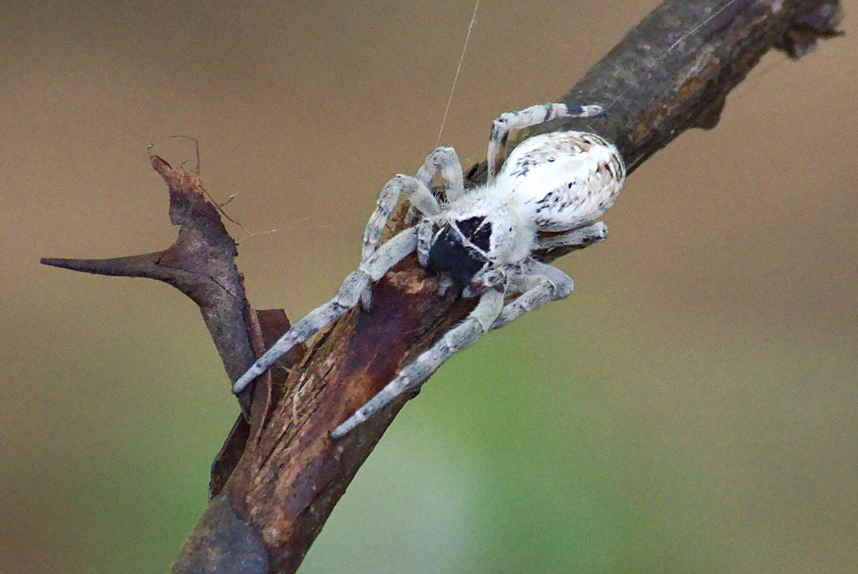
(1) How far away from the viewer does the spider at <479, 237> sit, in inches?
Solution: 1.8
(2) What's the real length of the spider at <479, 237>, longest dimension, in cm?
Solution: 3.0
